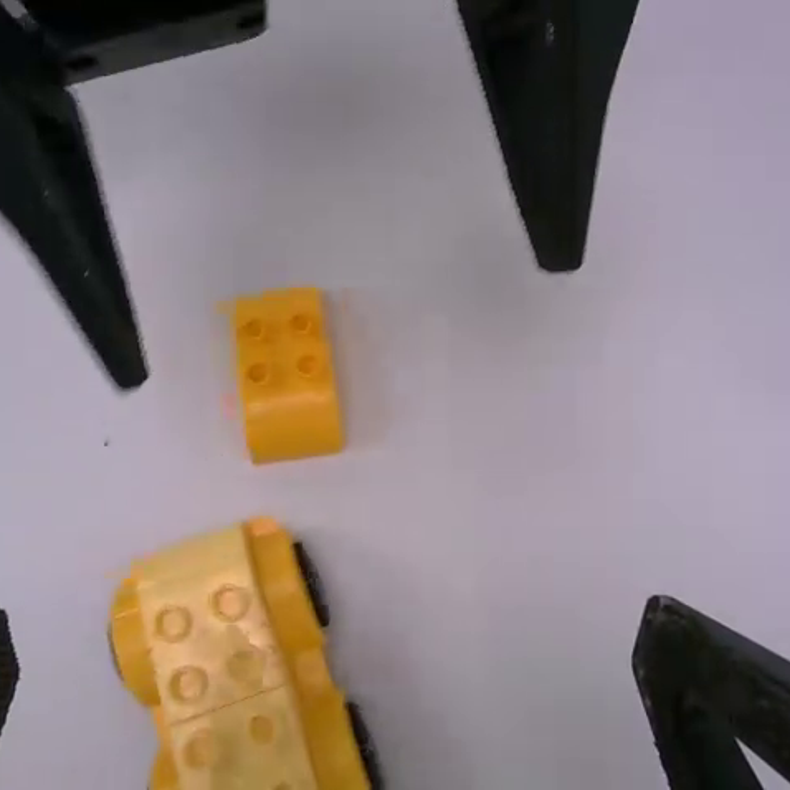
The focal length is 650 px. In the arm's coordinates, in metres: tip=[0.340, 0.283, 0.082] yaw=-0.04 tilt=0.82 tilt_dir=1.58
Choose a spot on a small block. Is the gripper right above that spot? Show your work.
Small block: at (290, 374)
Going straight down, the gripper lands at: (345, 642)
Error right in the image ≈ -0.016 m
Error up in the image ≈ 0.082 m
Image right, in the arm's axes = (cos(yaw), sin(yaw)) = (cos(-0.04), sin(-0.04)) = (0.999, -0.040)
Image up, in the arm's axes = (-sin(yaw), cos(yaw)) = (0.040, 0.999)
Move = error right * image right + error up * image up = -0.016 * (0.999, -0.040) + 0.082 * (0.040, 0.999) = (-0.013, 0.083) m
Goal = tip + move = (0.340, 0.283) + (-0.013, 0.083) = (0.327, 0.366) m
Distance to move = sqrt((-0.013)^2 + 0.083^2) = 0.084 m
Lined up (within 0.02 m)? 0.084 >= 0.02, so no
